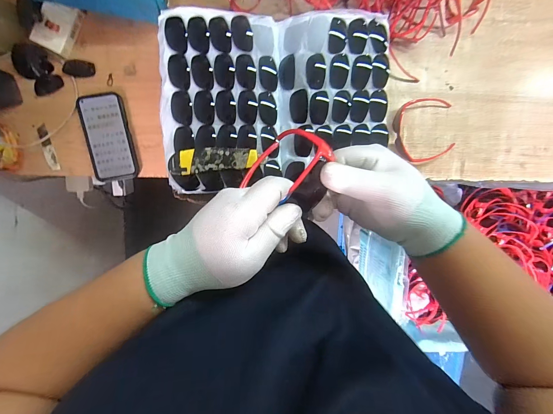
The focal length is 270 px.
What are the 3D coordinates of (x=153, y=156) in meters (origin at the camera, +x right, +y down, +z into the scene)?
(-0.252, -0.103, 0.549)

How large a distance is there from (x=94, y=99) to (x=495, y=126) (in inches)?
34.12

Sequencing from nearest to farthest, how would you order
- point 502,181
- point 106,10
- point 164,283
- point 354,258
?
point 164,283
point 106,10
point 502,181
point 354,258

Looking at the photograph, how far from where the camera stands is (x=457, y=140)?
608 millimetres

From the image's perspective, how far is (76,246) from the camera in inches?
33.83

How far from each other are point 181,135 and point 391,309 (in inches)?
25.47

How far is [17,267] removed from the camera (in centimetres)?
65.8

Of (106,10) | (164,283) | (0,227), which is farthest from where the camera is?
(0,227)

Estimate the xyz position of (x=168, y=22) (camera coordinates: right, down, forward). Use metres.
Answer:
(-0.172, -0.294, 0.425)

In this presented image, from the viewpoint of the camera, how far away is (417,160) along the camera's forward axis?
1.957ft

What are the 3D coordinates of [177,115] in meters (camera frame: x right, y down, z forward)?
(-0.166, -0.155, 0.450)

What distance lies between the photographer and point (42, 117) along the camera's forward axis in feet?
1.69

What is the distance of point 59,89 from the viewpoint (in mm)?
515

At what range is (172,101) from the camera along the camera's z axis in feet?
1.45

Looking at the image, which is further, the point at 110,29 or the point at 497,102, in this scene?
the point at 497,102

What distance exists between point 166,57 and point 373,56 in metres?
0.34

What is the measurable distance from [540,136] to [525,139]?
0.118 feet

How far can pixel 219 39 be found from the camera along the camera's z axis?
0.47 meters

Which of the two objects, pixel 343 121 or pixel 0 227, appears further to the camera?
pixel 0 227

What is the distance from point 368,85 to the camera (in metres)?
0.47

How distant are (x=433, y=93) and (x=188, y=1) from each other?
0.55 m

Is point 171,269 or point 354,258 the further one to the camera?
point 354,258

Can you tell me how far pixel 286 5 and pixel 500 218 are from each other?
741 mm
